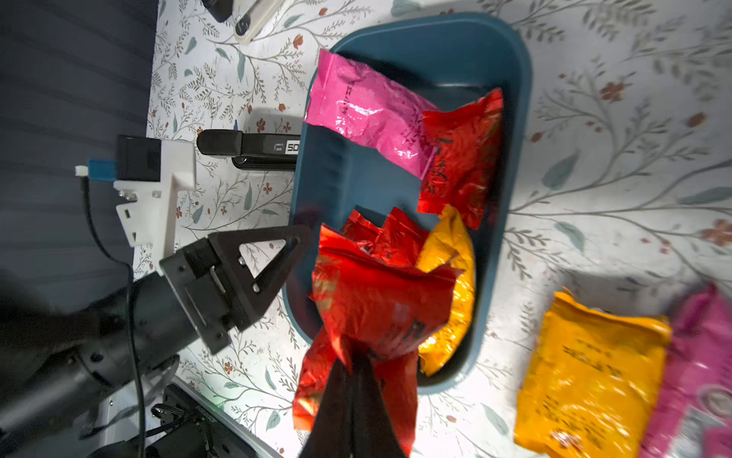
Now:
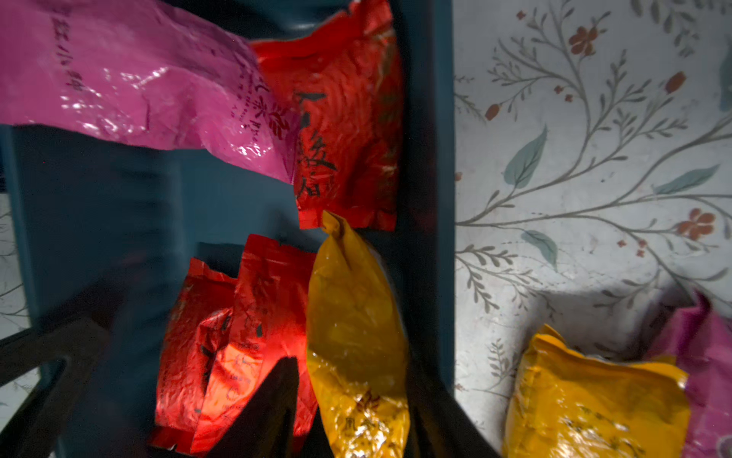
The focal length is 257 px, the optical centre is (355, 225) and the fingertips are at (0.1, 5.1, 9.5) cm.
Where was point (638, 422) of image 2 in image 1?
[619, 352]
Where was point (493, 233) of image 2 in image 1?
[531, 220]
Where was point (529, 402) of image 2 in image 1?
[541, 339]
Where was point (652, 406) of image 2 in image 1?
[633, 344]
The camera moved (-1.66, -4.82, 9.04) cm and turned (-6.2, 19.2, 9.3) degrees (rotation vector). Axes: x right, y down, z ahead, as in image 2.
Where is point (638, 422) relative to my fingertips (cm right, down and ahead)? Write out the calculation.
Match in image 1: (619, 352)
Lens distortion: small
With the camera's turn undone = (619, 352) rotated by (6.2, -19.2, -9.3) degrees = (488, 268)
Parallax in y = 268 − 422 = -154 px
Pixels from centre = 268 − 225 = 43 px
Depth = (focal length × move down − pixels from centre × move ahead) ÷ parallax = (257 × (-4.82) − 43 × 9.04) ÷ (-154) = (-1238.74 − 388.72) ÷ (-154) = -1627.46 ÷ (-154) = 10.6 cm
Right of the camera ≈ 11.7 cm
Down from the camera ≈ 7.6 cm
From the fingertips = (right, down, depth) − fingertips = (11.7, 7.6, 10.6) − (0.1, 5.1, 9.5) = (11.6, 2.5, 1.1) cm
Between the fingers? no
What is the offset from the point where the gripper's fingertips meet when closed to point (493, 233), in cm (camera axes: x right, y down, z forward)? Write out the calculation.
Match in image 1: (531, 220)
Lens distortion: small
With the camera's turn undone = (531, 220) rotated by (6.2, -19.2, -9.3) degrees = (422, 176)
Parallax in x = 422 − 493 = -71 px
Pixels from centre = 422 − 355 = 67 px
Depth = (focal length × move right − pixels from centre × move ahead) ÷ parallax = (257 × (-1.66) − 67 × 9.04) ÷ (-71) = (-426.62 − 605.68) ÷ (-71) = -1032.3 ÷ (-71) = 14.5 cm
Right of the camera = (x − centre x) × depth ÷ focal length = (493 − 355) × 14.5 ÷ 257 = 7.8 cm
Down from the camera = (y − centre y) × depth ÷ focal length = (233 − 225) × 14.5 ÷ 257 = 0.5 cm
From the fingertips = (right, down, depth) − fingertips = (7.8, 0.5, 14.5) − (0.1, 5.1, 9.5) = (7.7, -4.6, 5.0) cm
Between the fingers? no
